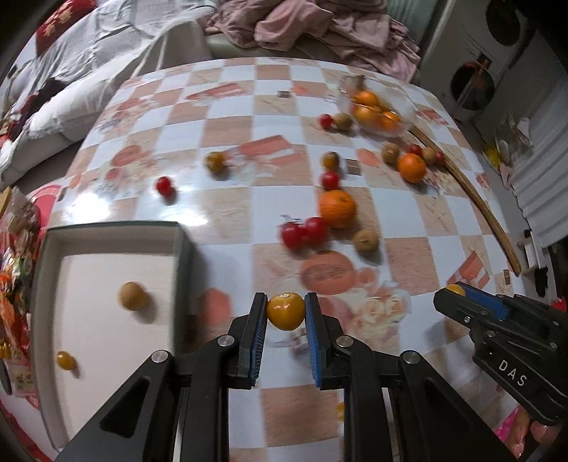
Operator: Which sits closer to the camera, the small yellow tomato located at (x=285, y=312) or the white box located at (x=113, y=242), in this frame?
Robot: small yellow tomato
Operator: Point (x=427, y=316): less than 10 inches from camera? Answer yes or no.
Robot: Yes.
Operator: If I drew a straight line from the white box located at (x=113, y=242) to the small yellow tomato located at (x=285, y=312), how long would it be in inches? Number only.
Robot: 7.8
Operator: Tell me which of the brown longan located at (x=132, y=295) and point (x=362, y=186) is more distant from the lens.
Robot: point (x=362, y=186)
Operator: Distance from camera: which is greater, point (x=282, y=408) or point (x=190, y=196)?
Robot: point (x=190, y=196)
